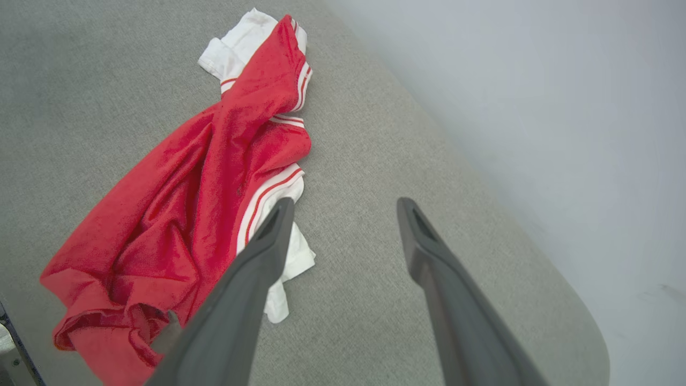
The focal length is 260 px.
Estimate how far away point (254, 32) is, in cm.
34.1
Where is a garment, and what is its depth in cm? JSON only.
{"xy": [136, 267], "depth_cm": 21.1}
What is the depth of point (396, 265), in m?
0.29
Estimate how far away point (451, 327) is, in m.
0.06
